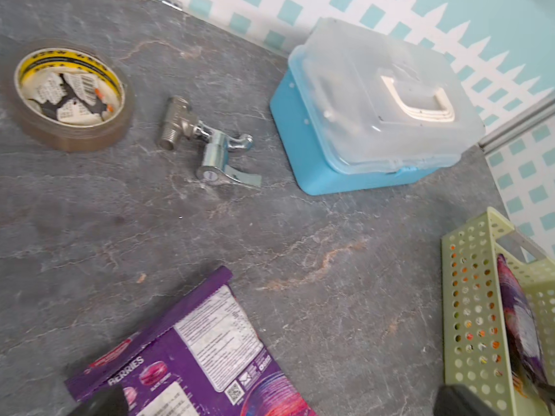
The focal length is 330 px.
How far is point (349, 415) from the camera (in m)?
0.320
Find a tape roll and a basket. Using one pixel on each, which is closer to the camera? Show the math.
Tape roll: at (68, 93), depth ≈ 28.6 cm
Basket: at (472, 313), depth ≈ 41.0 cm
Depths: 28.6 < 41.0
Answer: tape roll
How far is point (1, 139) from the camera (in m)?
0.260
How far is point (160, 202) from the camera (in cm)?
30.7
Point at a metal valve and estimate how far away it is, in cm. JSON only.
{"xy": [181, 121], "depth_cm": 32.8}
